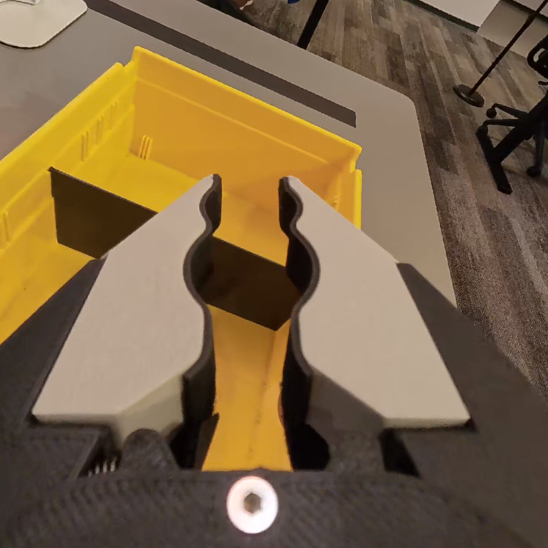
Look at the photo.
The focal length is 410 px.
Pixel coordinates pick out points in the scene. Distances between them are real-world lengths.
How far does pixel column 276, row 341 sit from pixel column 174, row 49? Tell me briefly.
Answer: approx 43.5 cm
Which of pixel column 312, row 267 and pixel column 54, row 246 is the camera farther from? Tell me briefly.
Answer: Pixel column 54, row 246, by depth.
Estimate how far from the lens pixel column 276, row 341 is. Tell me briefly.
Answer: Approximately 33.1 cm.
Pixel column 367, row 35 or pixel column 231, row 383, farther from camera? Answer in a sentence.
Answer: Pixel column 367, row 35, it's more distant.
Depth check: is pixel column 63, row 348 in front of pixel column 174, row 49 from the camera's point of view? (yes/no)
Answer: yes
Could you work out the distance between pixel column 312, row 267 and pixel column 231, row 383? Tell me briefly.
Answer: About 22.1 cm.
